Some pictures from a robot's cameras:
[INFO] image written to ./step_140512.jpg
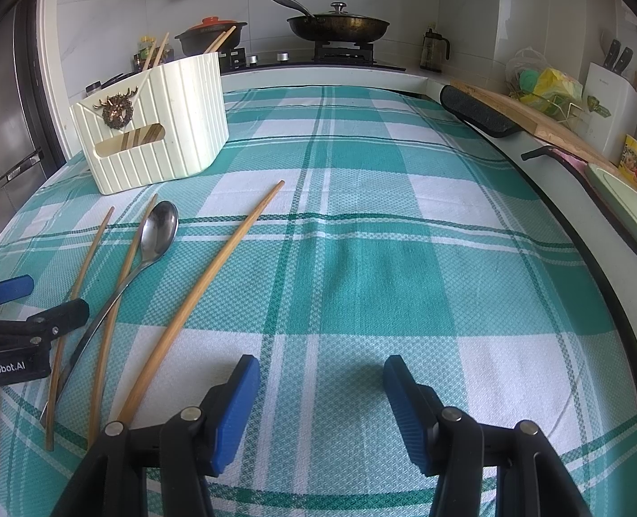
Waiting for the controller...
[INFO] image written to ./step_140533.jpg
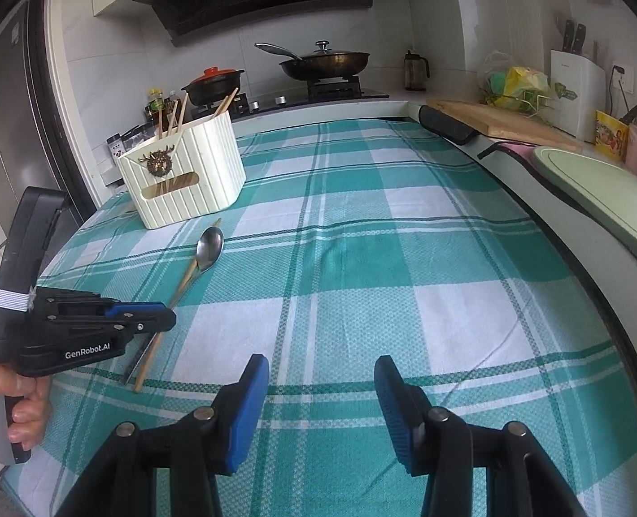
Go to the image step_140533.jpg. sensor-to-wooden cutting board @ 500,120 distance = 0.345 metres
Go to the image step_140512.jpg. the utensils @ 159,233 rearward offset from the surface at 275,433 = 0.070 metres
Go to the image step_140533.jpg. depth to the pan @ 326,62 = 0.725 metres
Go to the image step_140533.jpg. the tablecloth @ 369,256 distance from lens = 0.237 metres
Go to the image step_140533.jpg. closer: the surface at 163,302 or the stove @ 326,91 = The surface at 163,302
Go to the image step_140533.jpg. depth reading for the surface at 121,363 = 0.178 metres
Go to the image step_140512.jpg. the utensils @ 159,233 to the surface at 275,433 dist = 0.147 metres
